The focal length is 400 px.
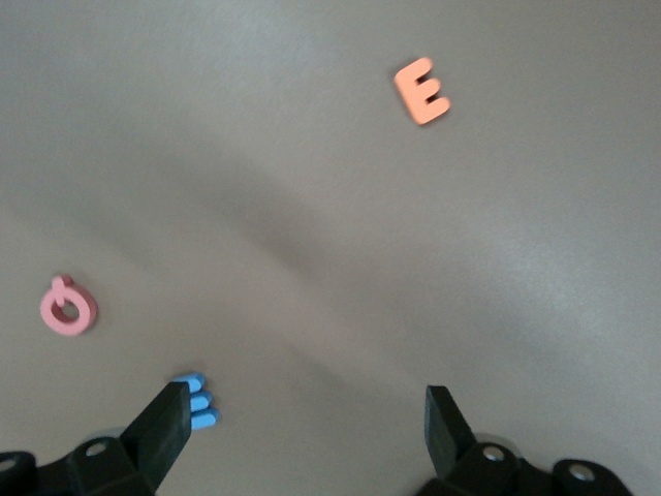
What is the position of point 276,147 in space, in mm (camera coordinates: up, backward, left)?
(62, -236, 34)

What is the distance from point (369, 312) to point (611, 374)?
0.553 feet

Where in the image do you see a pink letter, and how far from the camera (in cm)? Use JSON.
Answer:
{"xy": [68, 307], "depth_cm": 26.3}

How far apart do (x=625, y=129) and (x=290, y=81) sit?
0.195 m

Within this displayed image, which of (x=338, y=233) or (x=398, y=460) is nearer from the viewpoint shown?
(x=338, y=233)

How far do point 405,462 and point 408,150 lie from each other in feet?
0.708

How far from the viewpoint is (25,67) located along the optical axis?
0.228m

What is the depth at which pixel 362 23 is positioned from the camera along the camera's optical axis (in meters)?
0.219

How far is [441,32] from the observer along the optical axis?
22.0 centimetres

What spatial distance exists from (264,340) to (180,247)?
0.081 m

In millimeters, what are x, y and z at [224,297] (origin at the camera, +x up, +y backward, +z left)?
(-29, -258, 70)

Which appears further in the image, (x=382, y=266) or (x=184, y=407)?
(x=382, y=266)

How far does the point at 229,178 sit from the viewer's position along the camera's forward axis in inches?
9.46

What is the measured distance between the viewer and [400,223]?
0.802 ft

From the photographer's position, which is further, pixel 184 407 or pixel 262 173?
pixel 262 173

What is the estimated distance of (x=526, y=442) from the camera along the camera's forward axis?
0.278 m

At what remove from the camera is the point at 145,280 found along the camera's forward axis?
25.6 centimetres

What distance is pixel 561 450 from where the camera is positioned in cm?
27.9
